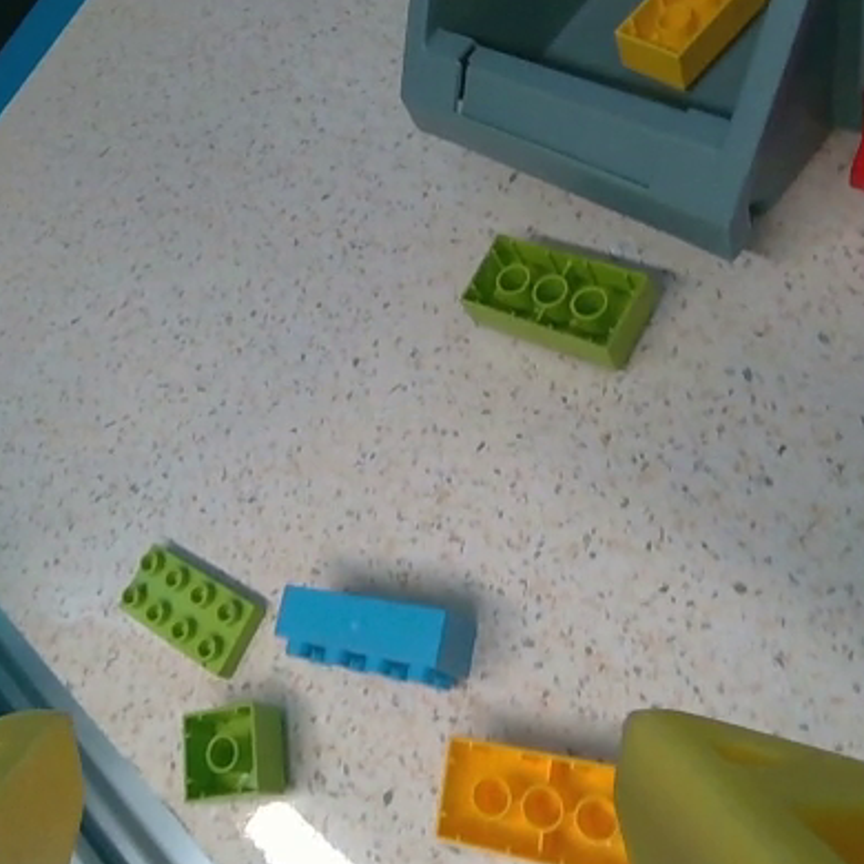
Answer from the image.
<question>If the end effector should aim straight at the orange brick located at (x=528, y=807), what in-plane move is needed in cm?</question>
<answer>5.7 cm right and 14.5 cm down should do it.</answer>
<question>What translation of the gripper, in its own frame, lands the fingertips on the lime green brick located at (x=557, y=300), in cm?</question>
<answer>In the end effector's own frame, reaching the lime green brick located at (x=557, y=300) takes a move of 8.4 cm right, 3.0 cm down and 25.4 cm forward.</answer>
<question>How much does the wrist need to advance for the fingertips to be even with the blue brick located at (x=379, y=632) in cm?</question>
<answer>Something like 16.4 cm.</answer>
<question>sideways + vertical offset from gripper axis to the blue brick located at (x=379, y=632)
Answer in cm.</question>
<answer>The alignment correction needed for the blue brick located at (x=379, y=632) in the gripper's own frame is 1.3 cm right and 11.7 cm down.</answer>
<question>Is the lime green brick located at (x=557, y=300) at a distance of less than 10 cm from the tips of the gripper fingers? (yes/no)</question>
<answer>no</answer>
